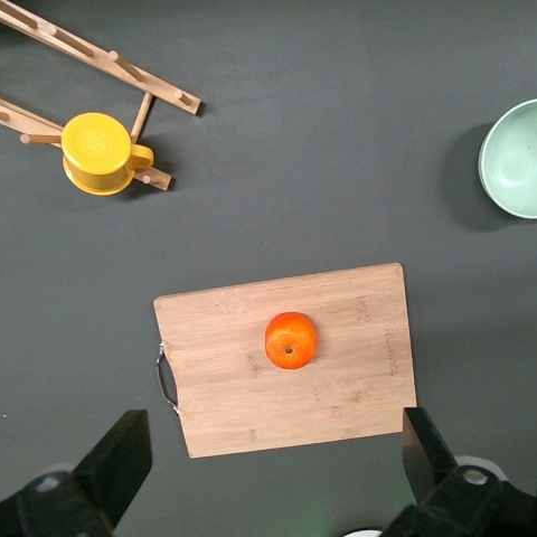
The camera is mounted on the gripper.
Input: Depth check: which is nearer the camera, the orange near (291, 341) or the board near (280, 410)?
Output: the orange
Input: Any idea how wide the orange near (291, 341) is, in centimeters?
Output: 7 centimeters
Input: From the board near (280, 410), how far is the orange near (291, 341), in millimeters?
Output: 137 millimeters
